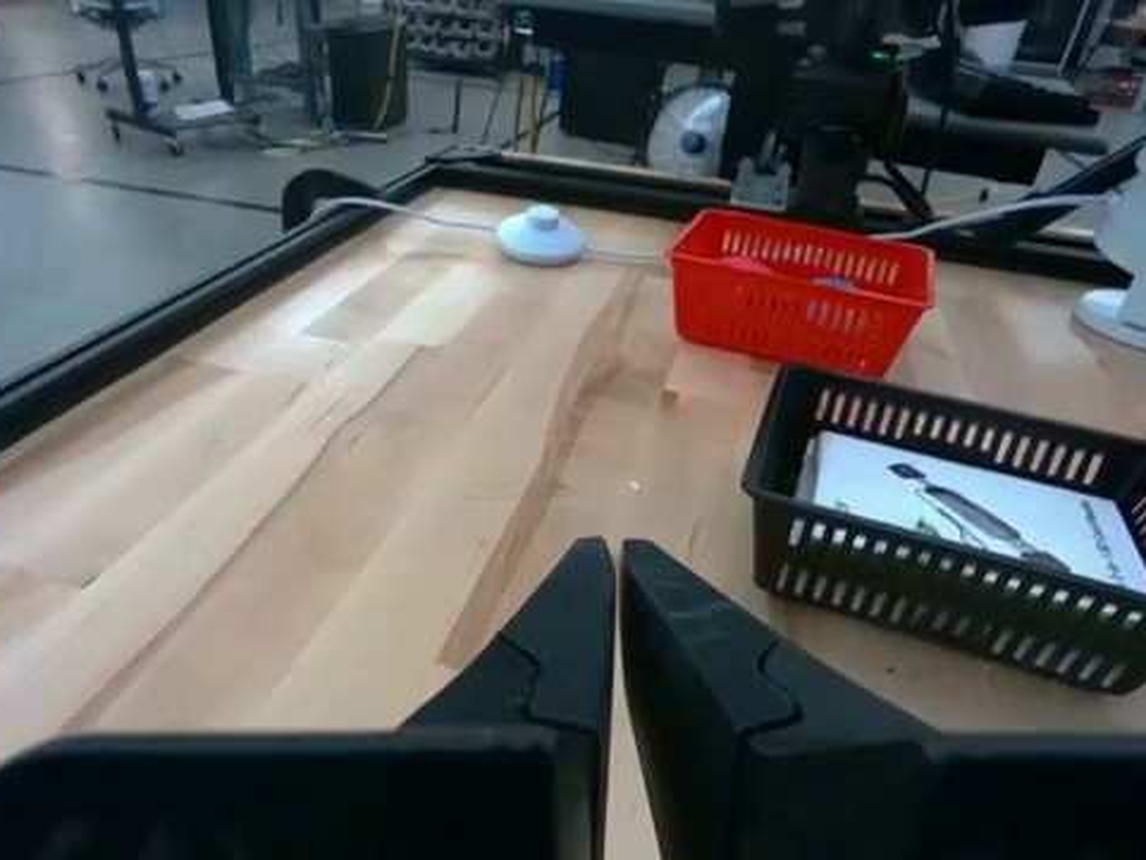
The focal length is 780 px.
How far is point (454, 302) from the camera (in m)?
0.53
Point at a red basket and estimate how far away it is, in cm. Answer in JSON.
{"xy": [808, 295], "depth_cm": 45.2}
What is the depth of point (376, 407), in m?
0.43
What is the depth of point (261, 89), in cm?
360.3
